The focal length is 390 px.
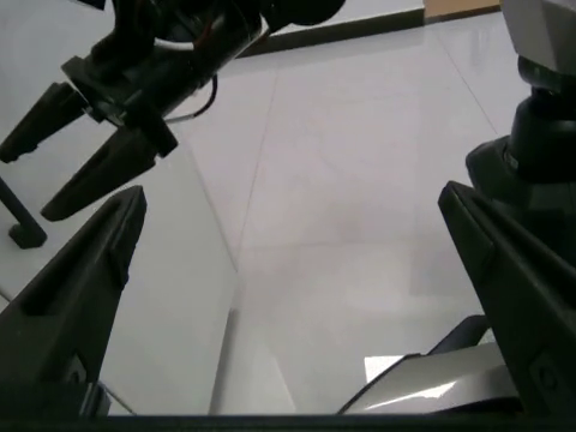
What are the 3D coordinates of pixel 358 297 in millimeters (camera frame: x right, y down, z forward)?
(158, 184, 898)

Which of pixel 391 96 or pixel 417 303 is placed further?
pixel 391 96

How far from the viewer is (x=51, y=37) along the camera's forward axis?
0.395 m

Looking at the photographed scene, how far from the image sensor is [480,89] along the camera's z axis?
135.2cm

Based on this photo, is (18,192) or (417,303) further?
(417,303)

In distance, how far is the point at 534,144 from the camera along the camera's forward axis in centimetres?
39.7

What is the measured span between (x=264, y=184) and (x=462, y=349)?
81.5 cm

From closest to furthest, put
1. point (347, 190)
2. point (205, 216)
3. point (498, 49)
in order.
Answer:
point (205, 216) → point (347, 190) → point (498, 49)

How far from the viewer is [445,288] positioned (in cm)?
87.2

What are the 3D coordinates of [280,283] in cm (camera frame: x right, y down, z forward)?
(-2.1, 16.8, 96.9)

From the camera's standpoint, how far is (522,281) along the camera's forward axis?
94mm

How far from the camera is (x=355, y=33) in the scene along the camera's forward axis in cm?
181.9

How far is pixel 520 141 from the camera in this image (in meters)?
0.411

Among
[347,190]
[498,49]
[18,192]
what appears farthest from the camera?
[498,49]

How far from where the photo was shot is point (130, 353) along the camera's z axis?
0.464 metres

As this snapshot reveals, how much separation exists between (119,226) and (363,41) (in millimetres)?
1882

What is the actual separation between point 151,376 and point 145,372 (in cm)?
1.5

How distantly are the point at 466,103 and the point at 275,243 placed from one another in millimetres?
799

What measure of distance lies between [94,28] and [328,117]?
103.8cm

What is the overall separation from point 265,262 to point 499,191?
0.680 m

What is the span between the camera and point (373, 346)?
2.675ft

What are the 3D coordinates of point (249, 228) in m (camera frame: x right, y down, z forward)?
(-0.114, 0.036, 1.125)

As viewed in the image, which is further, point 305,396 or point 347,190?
point 347,190
